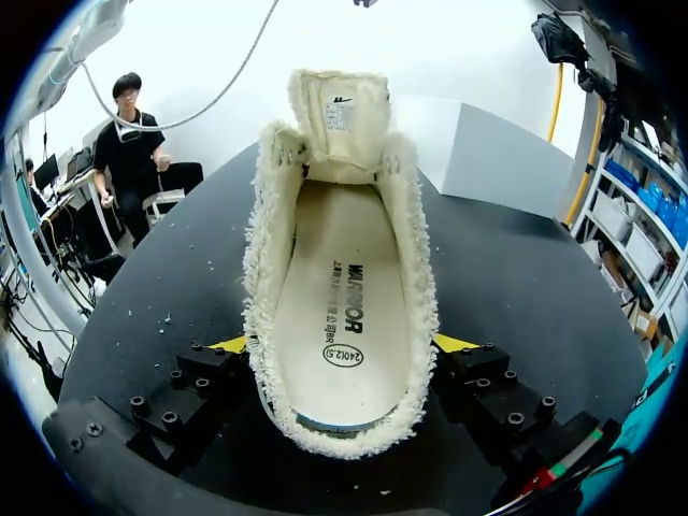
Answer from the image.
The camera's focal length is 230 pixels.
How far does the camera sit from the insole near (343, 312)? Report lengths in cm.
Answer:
Close to 11.1 cm.
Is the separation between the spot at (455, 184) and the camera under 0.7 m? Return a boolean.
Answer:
true
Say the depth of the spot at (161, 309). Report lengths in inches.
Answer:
4.8 in, roughly.
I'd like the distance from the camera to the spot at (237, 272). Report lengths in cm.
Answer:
16.0 cm or so.
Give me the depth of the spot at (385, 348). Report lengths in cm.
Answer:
9.4 cm or so.
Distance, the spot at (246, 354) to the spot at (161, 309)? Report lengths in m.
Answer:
~0.103 m
